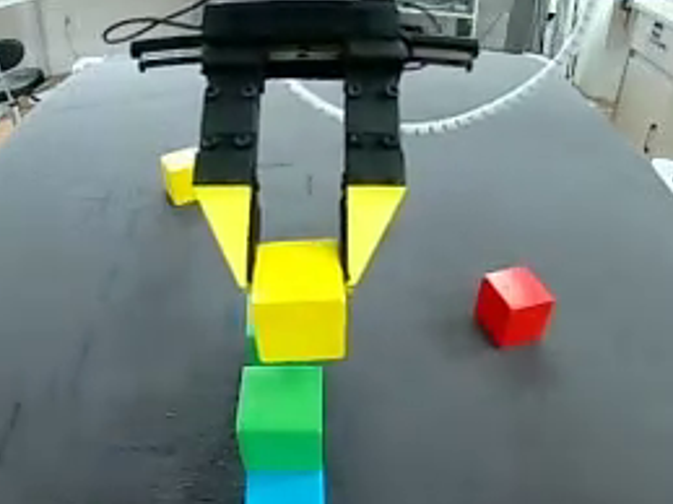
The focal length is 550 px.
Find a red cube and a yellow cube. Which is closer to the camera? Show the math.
Red cube: at (510, 310), depth: about 28.0 cm
Yellow cube: at (297, 297), depth: about 17.8 cm
Depths: 17.8 < 28.0
Closer: yellow cube
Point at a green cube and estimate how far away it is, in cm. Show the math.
Position in the image: (279, 401)
Opposite edges: (237, 419), (320, 417)
Size in pixels = sqrt((320 - 237)^2 + (419 - 417)^2) = 83 px
Actual size: about 3.0 cm
Distance = focal length * actual size / size in pixels = 550 * 3.0 / 83 = 19.9 cm
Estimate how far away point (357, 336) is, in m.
0.303
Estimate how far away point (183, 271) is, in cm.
34.0
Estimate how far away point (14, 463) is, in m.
0.237
